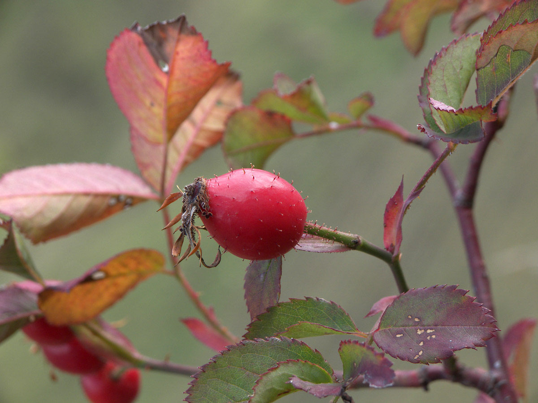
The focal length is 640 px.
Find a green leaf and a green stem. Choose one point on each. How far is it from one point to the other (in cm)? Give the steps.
Green leaf: at (432, 324), depth ~ 9.6 cm
Green stem: at (361, 247), depth ~ 10.2 cm
Gap across the image ~ 1.5 cm
Depth gap = 10.2 - 9.6 = 0.6 cm
Straight-line distance = sqrt(gap across the image**2 + depth gap**2) = sqrt(1.5**2 + 0.6**2) = 1.6 cm
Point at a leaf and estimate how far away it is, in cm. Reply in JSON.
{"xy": [161, 75], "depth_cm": 13.2}
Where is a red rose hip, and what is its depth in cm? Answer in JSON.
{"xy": [242, 214], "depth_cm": 9.6}
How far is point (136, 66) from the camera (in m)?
0.13
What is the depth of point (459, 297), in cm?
9.5
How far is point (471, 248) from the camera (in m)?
0.15
